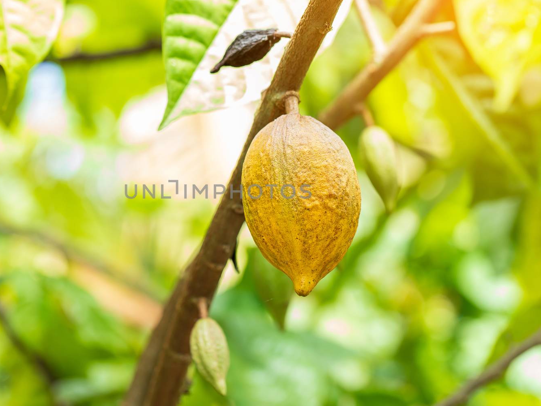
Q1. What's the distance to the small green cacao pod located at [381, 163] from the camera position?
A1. It's about 76.7 cm away.

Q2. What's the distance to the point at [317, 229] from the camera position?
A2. It's about 60.0 cm away.

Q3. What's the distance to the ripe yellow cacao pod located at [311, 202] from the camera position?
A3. It's about 59.8 cm away.

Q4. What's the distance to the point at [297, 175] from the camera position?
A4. It's about 59.8 cm away.

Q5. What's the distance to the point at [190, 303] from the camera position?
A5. It's about 73.4 cm away.

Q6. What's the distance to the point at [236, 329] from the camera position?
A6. It's about 109.2 cm away.

